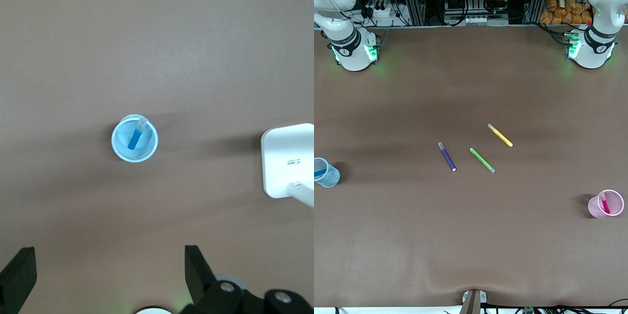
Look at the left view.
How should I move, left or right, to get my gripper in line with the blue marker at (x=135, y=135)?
right
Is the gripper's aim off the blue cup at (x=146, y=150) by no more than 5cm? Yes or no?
no
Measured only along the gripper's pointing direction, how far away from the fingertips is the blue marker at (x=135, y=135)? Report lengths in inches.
16.1in
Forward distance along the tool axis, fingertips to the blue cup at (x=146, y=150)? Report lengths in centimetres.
38.1cm
